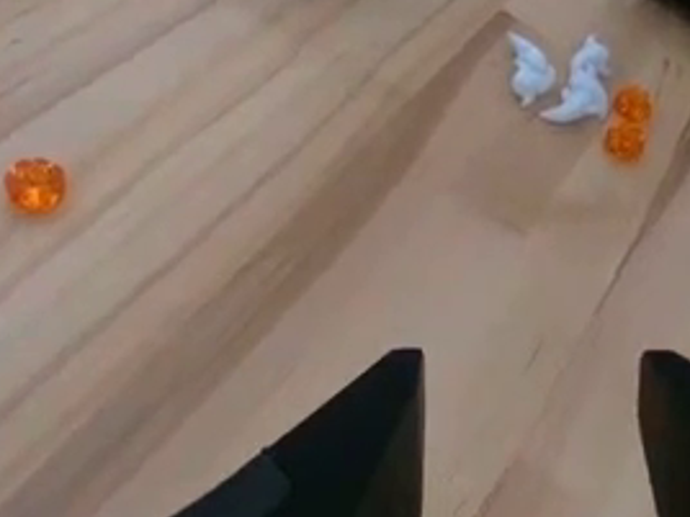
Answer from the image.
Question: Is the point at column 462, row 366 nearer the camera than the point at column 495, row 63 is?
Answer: yes

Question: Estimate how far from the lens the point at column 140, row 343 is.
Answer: 336 mm

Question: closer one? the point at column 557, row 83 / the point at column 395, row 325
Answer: the point at column 395, row 325

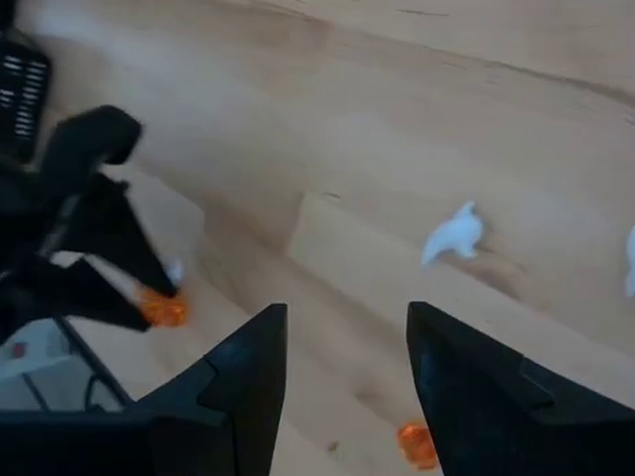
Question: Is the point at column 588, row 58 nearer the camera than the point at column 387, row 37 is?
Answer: yes

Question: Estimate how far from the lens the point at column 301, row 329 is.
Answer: 267 mm

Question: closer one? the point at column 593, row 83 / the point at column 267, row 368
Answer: the point at column 267, row 368

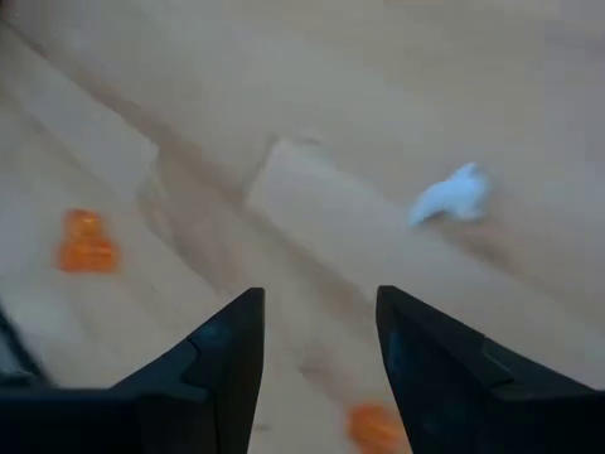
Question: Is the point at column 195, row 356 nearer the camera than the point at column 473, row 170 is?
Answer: yes

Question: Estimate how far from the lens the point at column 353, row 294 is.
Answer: 190 mm

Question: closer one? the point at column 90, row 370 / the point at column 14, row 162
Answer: the point at column 90, row 370

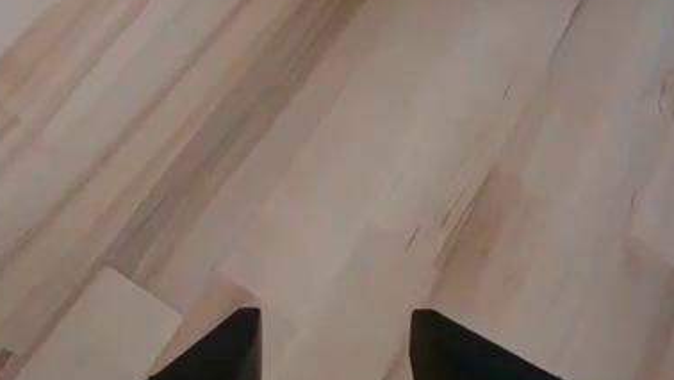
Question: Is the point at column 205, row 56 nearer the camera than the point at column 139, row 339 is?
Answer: no

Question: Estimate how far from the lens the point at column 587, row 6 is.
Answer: 398 mm

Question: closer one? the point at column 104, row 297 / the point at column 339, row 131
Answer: the point at column 104, row 297

